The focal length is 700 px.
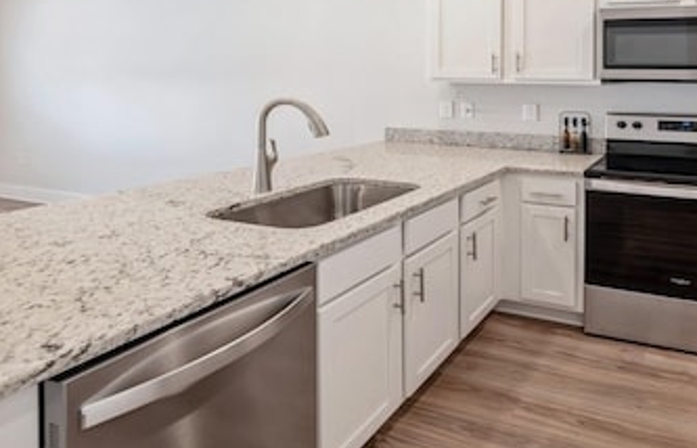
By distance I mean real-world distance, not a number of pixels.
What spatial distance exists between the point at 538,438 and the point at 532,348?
3.11 ft

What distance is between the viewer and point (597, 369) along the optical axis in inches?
126

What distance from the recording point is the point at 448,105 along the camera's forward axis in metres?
4.73

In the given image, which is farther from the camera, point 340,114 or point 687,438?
point 340,114

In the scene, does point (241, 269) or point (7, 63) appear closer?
point (241, 269)

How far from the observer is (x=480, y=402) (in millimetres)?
2908

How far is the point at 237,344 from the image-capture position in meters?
1.51

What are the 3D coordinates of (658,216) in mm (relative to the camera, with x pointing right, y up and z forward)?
(1512, 37, 3290)

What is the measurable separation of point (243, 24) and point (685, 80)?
360 centimetres

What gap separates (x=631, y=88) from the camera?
399cm

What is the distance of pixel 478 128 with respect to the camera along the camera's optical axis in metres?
4.61

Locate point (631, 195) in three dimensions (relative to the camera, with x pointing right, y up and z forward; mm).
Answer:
(1395, 140, 3348)

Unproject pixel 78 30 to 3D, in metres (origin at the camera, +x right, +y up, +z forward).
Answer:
(-2.46, 1.78, 7.03)

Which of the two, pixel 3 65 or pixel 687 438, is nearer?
pixel 687 438

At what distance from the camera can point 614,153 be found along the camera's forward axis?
3.96 metres

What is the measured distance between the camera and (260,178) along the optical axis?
264 centimetres

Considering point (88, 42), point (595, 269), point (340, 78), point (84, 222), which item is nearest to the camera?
point (84, 222)

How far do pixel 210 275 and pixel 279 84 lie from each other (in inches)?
169

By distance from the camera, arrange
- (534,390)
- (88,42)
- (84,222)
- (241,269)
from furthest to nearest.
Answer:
(88,42), (534,390), (84,222), (241,269)

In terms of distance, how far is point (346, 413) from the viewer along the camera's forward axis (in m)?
2.16

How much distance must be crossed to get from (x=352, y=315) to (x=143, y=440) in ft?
3.04

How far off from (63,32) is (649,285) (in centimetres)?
598

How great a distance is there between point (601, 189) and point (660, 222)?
0.33 m
